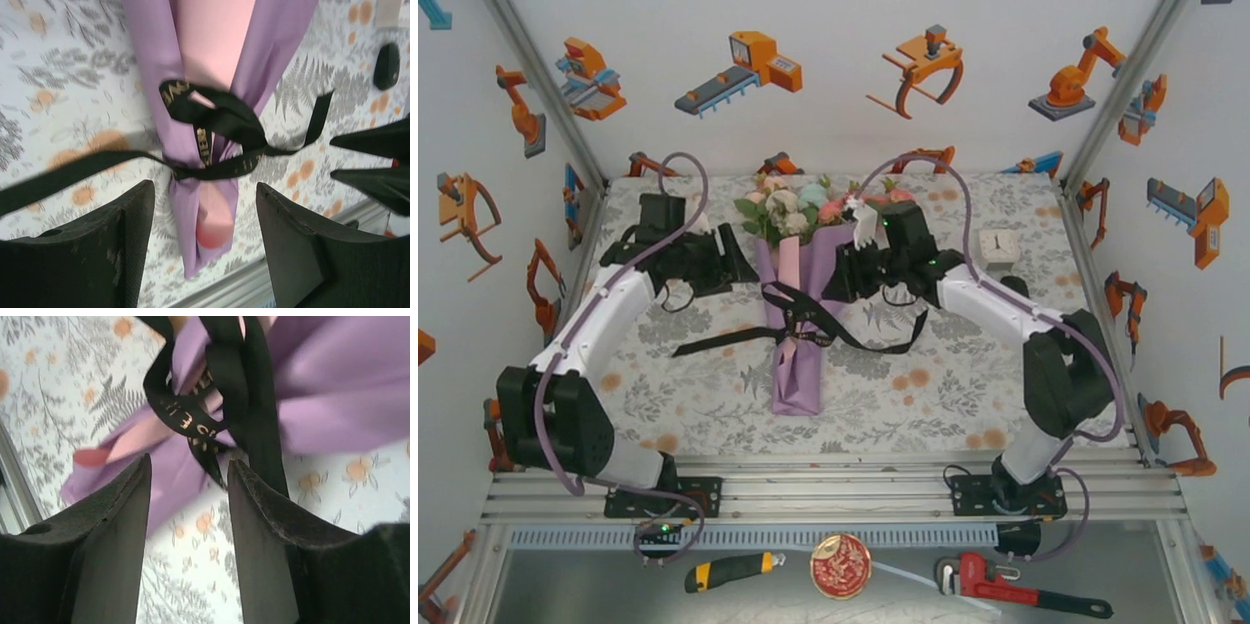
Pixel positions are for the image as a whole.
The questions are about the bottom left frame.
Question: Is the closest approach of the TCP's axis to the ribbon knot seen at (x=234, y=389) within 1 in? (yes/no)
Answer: no

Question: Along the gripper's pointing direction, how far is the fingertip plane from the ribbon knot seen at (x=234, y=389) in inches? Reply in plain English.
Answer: Approx. 3.2 in.

